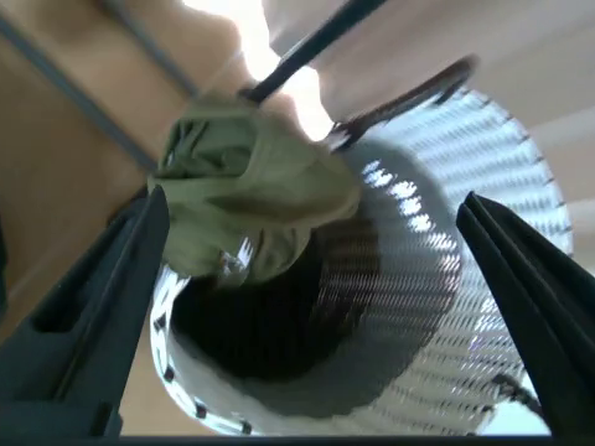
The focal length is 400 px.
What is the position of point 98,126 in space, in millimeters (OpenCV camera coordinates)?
(-320, -155, 638)

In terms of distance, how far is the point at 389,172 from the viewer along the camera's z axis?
0.72 meters

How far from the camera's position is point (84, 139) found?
626 mm

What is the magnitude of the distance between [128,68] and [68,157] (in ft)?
0.59

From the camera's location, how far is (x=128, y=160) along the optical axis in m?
0.66

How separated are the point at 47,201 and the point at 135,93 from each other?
225 millimetres

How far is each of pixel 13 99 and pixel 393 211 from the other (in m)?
0.64

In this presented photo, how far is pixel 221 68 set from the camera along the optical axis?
75.7 cm

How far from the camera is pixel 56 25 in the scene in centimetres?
61.0

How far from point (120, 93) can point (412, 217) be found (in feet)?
1.77

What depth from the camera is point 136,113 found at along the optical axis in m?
0.67

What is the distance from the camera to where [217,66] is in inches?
29.62

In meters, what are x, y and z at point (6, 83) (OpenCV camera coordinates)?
(-0.426, -0.205, 0.572)

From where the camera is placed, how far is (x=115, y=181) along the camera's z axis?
65.0 centimetres

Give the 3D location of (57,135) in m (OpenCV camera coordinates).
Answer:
(-0.369, -0.134, 0.606)

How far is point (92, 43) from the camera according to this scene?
0.64 m

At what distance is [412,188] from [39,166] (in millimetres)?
602

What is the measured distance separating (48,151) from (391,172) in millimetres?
559
